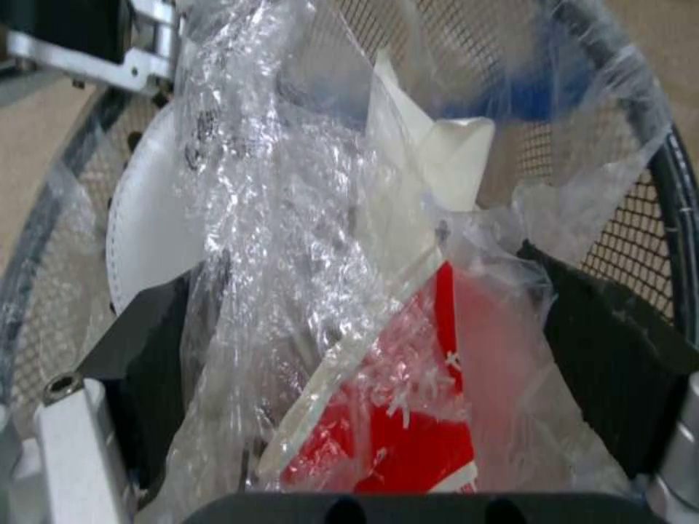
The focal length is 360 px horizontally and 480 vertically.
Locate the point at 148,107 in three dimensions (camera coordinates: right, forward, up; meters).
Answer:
(-0.092, 0.161, 0.054)

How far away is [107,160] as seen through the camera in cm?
15.7

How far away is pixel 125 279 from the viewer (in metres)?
0.14

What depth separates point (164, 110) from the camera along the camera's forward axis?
157 millimetres

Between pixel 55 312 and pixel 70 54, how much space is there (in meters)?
0.07

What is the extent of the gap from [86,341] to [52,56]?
8.4cm

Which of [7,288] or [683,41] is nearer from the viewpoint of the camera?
[7,288]

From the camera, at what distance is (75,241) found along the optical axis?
14.8 cm

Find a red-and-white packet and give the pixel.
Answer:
[415,407]

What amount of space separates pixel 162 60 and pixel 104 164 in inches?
1.72

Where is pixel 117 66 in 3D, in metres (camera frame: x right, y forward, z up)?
(-0.094, 0.141, 0.060)

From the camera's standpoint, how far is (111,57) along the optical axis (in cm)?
13.9

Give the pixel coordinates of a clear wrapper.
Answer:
[292, 240]

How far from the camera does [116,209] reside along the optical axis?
141 mm

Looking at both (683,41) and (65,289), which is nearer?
(65,289)

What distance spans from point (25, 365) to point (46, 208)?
1.87 inches

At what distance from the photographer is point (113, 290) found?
0.463ft

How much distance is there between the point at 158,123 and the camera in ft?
0.49
